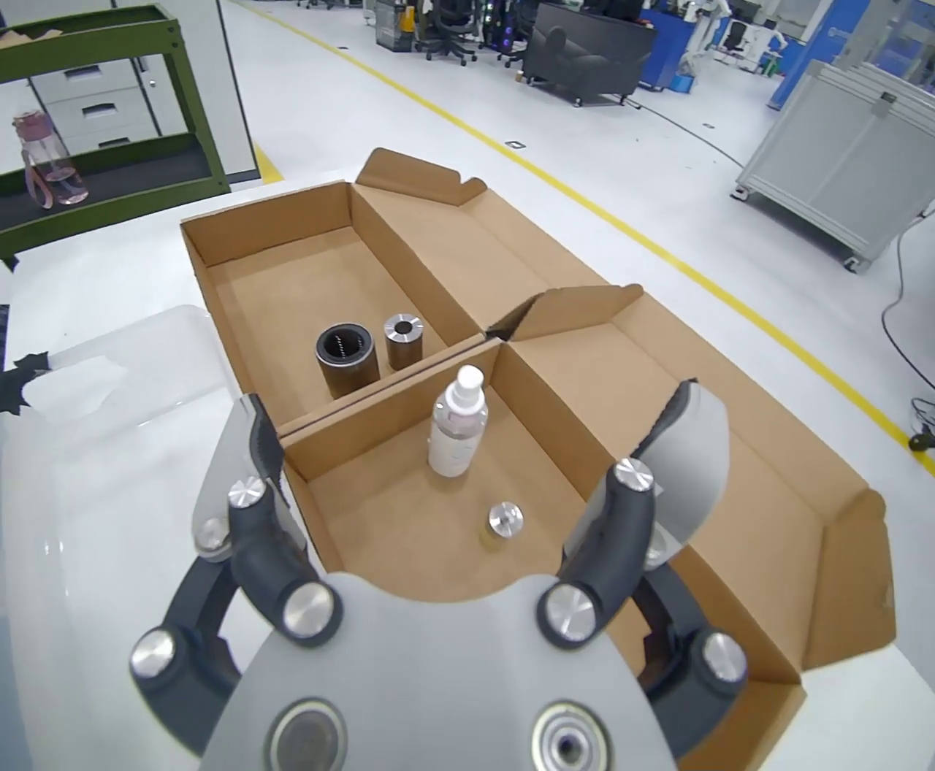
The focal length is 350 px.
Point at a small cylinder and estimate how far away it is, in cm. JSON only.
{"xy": [403, 341], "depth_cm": 34.3}
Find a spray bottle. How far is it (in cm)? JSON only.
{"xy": [453, 437], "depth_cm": 25.4}
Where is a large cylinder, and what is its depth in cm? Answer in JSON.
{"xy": [345, 360], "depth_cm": 29.7}
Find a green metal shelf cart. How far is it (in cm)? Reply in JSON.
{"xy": [109, 44], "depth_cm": 56.5}
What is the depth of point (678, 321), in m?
0.435
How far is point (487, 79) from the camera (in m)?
3.355
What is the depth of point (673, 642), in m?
0.069
